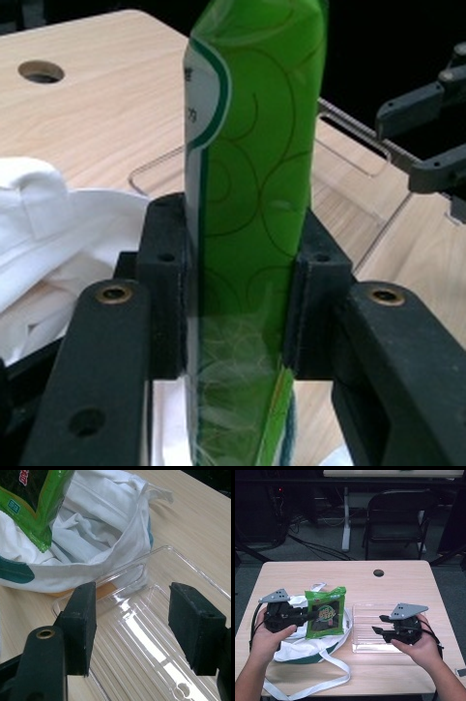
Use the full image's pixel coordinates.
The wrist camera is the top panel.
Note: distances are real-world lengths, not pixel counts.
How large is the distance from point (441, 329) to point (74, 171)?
0.361 metres

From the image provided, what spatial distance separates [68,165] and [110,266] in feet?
0.559

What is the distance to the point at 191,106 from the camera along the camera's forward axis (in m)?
0.075

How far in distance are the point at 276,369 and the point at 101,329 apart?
0.045 metres

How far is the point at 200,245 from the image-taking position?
0.084m

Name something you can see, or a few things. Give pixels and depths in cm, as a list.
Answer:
- packet (252, 181): 7.8 cm

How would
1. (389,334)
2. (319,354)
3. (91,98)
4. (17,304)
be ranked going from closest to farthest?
(389,334) < (319,354) < (17,304) < (91,98)

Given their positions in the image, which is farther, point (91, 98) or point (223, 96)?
point (91, 98)

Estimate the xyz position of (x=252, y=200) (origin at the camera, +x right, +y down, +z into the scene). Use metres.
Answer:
(0.003, -0.006, 0.079)

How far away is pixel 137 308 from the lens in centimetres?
7.0

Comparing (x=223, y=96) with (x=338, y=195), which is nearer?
(x=223, y=96)

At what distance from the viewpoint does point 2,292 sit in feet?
0.725

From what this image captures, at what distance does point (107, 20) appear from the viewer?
1.945 feet

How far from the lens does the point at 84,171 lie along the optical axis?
38.1 cm

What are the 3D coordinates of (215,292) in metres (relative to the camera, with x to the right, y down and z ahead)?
(-0.004, 0.012, 0.087)

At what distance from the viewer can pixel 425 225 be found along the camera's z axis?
495mm

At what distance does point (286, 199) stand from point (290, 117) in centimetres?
1.5

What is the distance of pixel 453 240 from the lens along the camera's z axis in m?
0.492
